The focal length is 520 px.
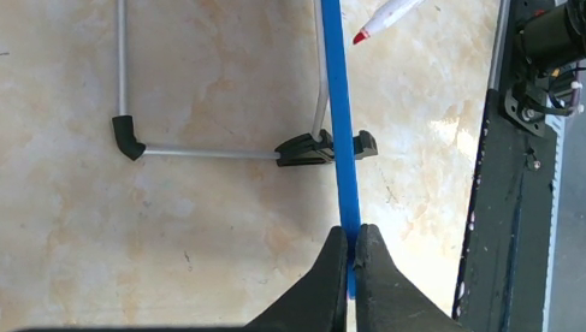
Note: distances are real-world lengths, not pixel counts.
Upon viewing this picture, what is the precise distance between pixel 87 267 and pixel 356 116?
219mm

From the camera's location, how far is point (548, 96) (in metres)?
0.552

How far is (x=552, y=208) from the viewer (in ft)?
1.718

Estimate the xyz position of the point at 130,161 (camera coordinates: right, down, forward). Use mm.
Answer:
(-91, -2, 309)

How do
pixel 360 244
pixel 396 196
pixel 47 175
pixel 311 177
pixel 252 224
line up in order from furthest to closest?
1. pixel 396 196
2. pixel 311 177
3. pixel 252 224
4. pixel 47 175
5. pixel 360 244

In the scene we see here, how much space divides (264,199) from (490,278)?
0.237 m

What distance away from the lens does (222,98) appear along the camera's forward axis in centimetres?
34.8

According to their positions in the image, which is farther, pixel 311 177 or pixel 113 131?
pixel 311 177

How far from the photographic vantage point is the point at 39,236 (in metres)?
0.278

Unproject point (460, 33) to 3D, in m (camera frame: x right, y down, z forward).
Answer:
(0.167, -0.132, 0.502)

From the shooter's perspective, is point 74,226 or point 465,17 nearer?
point 74,226

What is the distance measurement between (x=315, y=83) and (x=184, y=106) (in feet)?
0.348

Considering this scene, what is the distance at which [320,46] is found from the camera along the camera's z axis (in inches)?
15.63

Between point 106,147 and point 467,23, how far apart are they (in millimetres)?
374

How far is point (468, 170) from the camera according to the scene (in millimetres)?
469

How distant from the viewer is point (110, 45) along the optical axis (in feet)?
1.038

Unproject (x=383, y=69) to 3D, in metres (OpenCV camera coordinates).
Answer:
(0.077, -0.082, 0.434)

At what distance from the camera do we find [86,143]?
29.9 cm

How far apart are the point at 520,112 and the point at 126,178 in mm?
394

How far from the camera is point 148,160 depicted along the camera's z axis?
315 millimetres

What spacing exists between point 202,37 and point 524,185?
34.7 cm

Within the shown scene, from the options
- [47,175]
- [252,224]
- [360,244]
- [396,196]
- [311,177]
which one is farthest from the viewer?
[396,196]

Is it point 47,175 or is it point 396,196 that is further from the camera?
point 396,196
